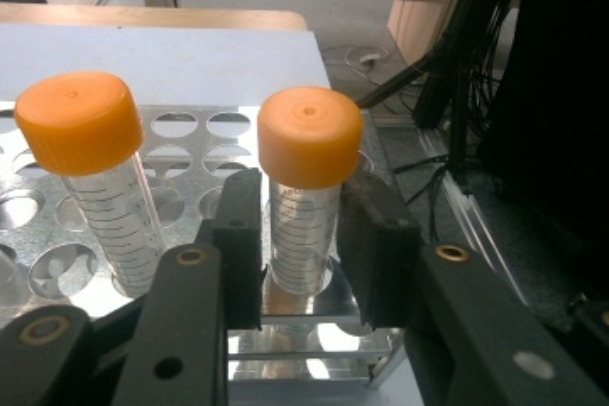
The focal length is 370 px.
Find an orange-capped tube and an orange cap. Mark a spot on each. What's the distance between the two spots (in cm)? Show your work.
Orange-capped tube: pixel (310, 122), depth ≈ 6.5 cm
Orange cap: pixel (75, 110), depth ≈ 6.6 cm
Gap in the image plane ≈ 4.2 cm
Depth gap = 6.6 - 6.5 = 0.1 cm
Total distance = √(gap in the image plane² + depth gap²) = √(4.2² + 0.1²) = 4.2 cm
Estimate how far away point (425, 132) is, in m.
1.450
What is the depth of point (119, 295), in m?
0.101
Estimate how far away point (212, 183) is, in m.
0.132
